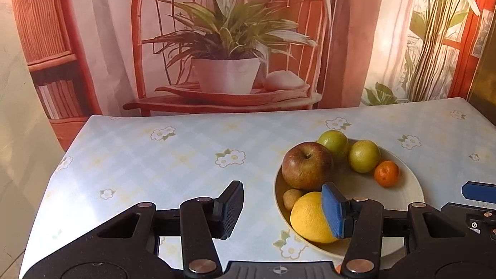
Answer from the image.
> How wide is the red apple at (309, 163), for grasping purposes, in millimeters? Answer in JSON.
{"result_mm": 62}
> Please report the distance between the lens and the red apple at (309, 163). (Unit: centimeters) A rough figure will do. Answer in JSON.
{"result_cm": 31}
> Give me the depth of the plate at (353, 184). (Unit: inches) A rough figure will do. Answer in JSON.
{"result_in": 14}
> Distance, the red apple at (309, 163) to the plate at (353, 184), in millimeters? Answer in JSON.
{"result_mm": 87}
